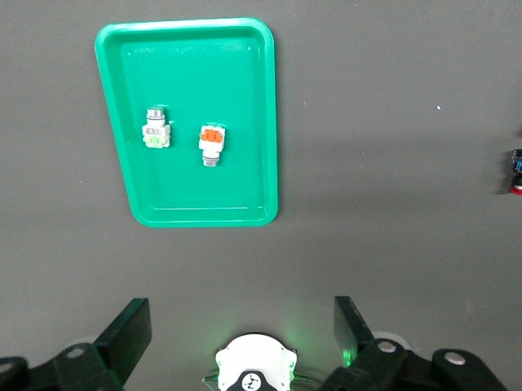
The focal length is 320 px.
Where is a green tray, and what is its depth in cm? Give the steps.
Position in the image: (207, 71)
Edges: (183, 21), (192, 225)
Apparent size = sqrt((192 - 183)^2 + (225 - 21)^2) = 204 px
Actual size: about 33.1 cm
Distance = focal length * actual size / apparent size = 320 * 33.1 / 204 = 51.9 cm
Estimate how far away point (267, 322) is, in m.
0.702
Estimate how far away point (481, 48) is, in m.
0.466
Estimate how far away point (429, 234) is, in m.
0.595
